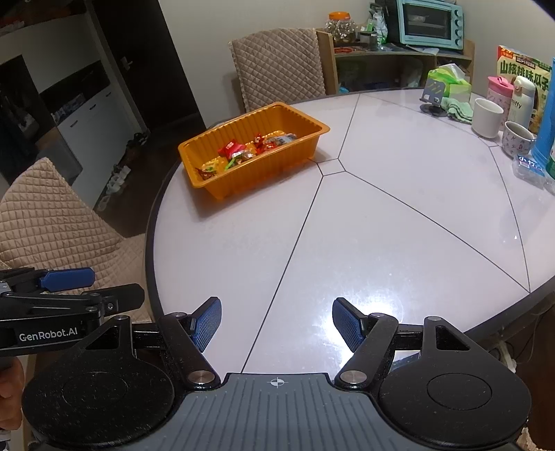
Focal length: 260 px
Query: From the camera, how far is pixel [240, 237]? Roughly is fine.
Result: Seen from the camera, pixel [240, 237] lies at a depth of 42 cm.
Query: How long would a straight line from pixel [370, 272] to pixel [283, 112] be? Roughly is fine.
Result: The Euclidean distance from pixel [370, 272] to pixel [283, 112] measures 44 cm.
Query: How far away does pixel [126, 192] sit from the point where this was shot? Roughly is fine.
Result: Pixel [126, 192] is at a depth of 209 cm.
Query: Depth estimate for pixel [263, 256], please. Roughly is fine.
Result: The distance between the lens and pixel [263, 256] is 38 cm.
Query: distance pixel [126, 192] and pixel [263, 256]
Roughly is fine.
Result: In the real scene, pixel [126, 192] and pixel [263, 256] are separated by 224 cm, point to point.
Query: From the camera, how far is pixel [370, 272]? Roughly is fine.
Result: The distance between the lens and pixel [370, 272] is 33 cm.
Query: Find the real distance, not the image one, between pixel [483, 200] and pixel [120, 164]. Roughly is fine.
Result: The segment joining pixel [483, 200] and pixel [120, 164] has a length of 293 cm.
Query: Pixel [120, 164] and pixel [483, 200]: which of them is farther from the lens?
Result: Comparing how far pixel [120, 164] and pixel [483, 200] are from the camera, the farther is pixel [120, 164].
